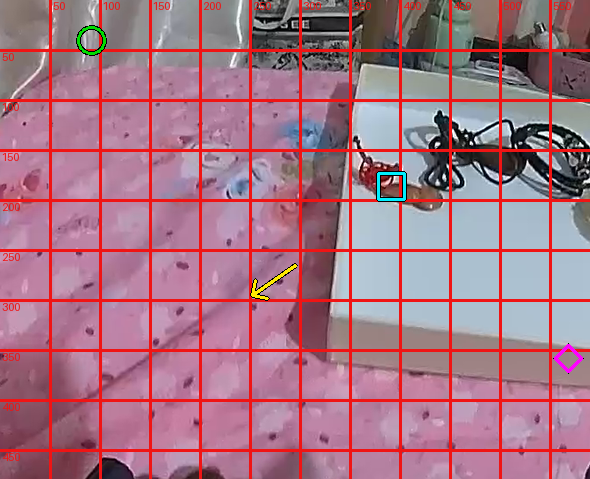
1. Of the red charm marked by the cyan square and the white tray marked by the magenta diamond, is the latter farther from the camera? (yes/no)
No.
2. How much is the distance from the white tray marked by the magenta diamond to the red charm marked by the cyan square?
It comes to 0.152 m.
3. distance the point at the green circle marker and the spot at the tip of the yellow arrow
About 0.433 m, straight-line.
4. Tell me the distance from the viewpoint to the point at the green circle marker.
Around 0.543 m.
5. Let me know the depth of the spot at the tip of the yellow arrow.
It's 0.251 m away.
